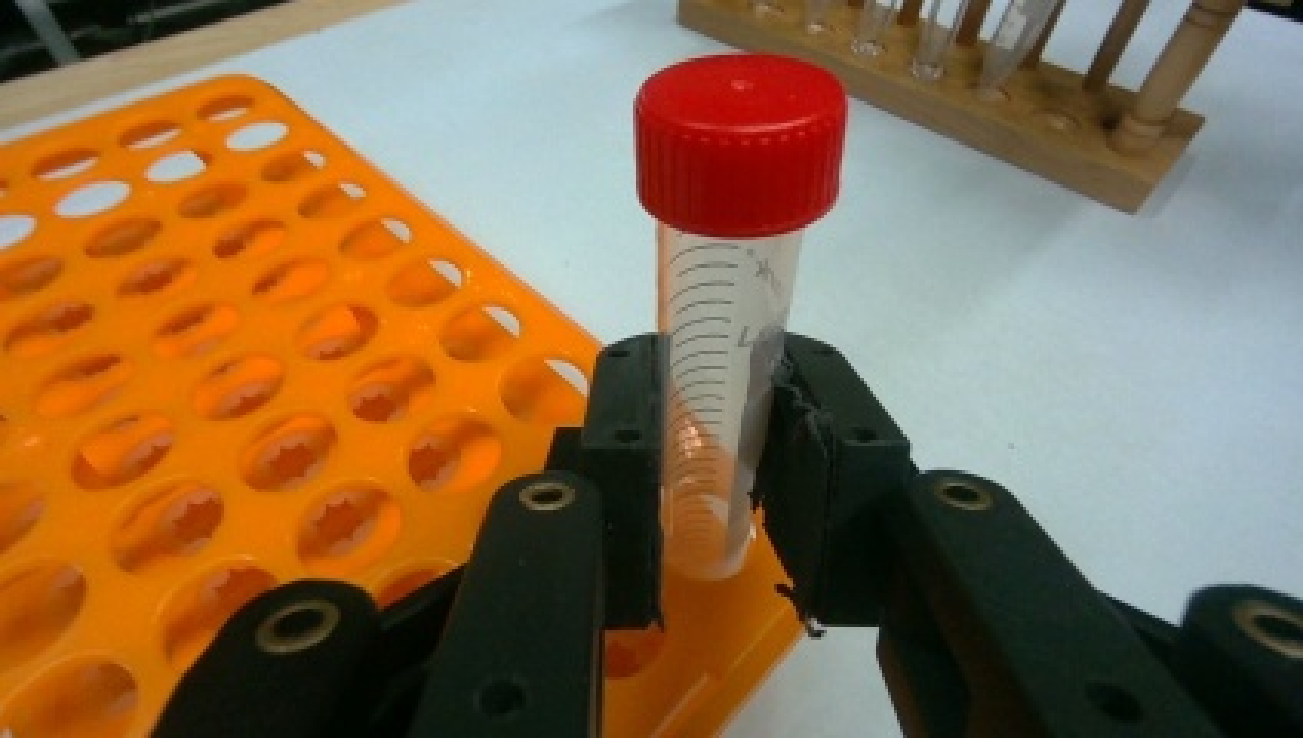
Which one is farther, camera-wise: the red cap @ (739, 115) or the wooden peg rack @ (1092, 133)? wooden peg rack
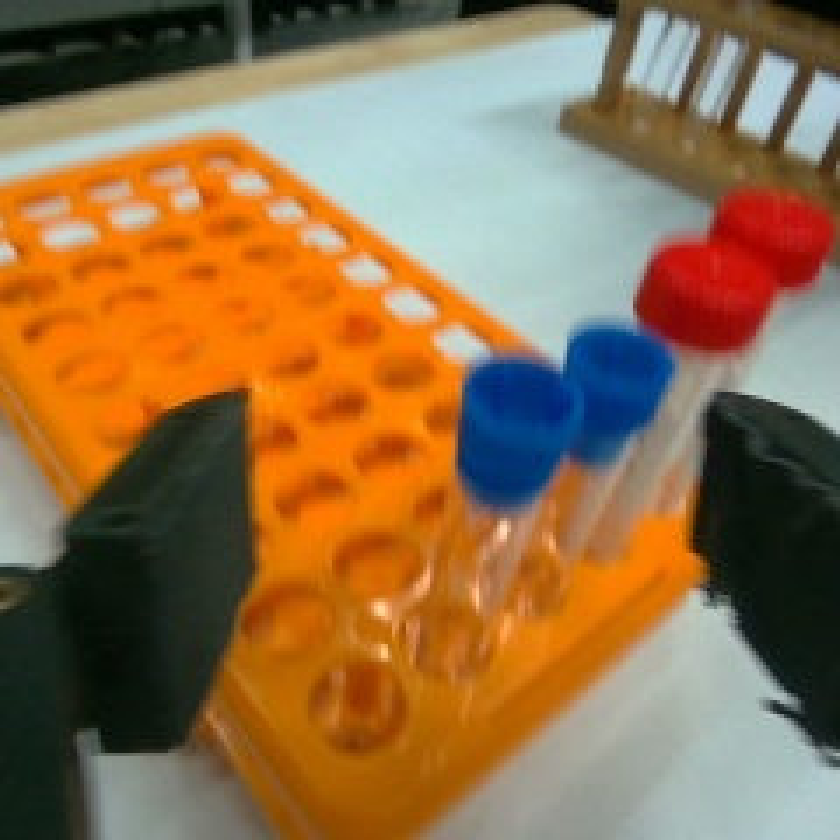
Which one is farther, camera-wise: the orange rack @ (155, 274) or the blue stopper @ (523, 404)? orange rack
